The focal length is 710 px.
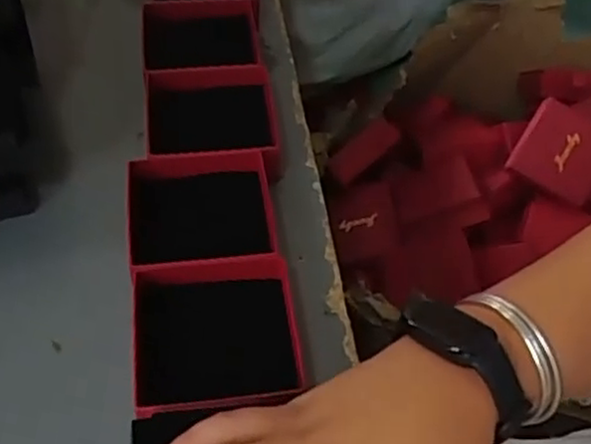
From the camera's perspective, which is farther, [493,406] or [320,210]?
[320,210]

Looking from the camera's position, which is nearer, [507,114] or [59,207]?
[59,207]

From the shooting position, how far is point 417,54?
0.885 meters

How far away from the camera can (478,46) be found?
947 millimetres

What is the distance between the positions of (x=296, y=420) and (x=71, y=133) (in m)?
0.317

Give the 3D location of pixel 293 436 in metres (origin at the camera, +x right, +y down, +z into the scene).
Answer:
(-0.001, 0.086, 0.282)

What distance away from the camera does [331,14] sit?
35.36 inches

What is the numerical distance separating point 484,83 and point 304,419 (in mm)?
769

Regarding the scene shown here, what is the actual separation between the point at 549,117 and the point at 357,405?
599 mm

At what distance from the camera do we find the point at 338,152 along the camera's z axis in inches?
31.37

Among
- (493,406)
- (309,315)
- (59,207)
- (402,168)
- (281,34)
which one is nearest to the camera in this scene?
(493,406)

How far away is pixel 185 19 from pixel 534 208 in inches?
16.67

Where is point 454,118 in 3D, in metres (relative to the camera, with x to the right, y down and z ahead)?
(0.202, -0.131, 0.907)

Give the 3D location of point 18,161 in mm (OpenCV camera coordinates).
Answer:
(-169, -37, 432)

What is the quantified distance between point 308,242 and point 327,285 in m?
0.036

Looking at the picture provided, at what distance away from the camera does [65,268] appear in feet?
1.468

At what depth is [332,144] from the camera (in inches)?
31.33

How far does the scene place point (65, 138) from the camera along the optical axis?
50.8 cm

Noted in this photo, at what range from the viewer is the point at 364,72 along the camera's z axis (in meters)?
0.972

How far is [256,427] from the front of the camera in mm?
292

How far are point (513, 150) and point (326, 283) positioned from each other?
44.5cm

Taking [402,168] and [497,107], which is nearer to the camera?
[402,168]

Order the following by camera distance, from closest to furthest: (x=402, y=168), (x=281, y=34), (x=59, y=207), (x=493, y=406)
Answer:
1. (x=493, y=406)
2. (x=59, y=207)
3. (x=281, y=34)
4. (x=402, y=168)
